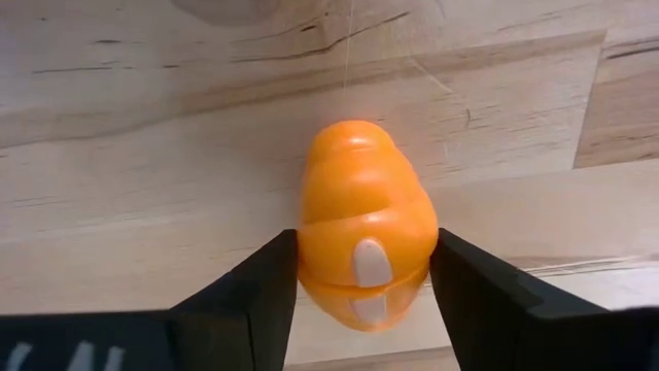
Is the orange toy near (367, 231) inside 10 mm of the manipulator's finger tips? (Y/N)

N

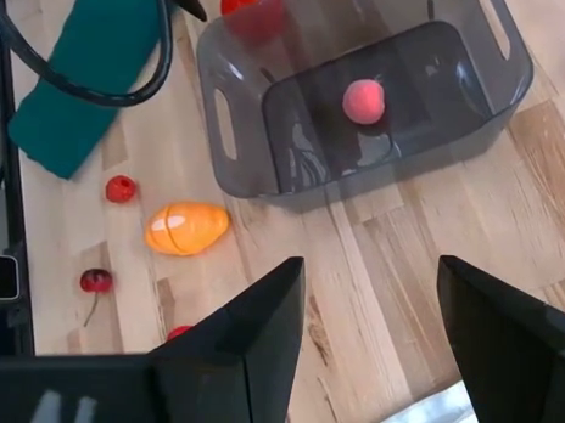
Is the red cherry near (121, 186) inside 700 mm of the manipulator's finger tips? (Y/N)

Y

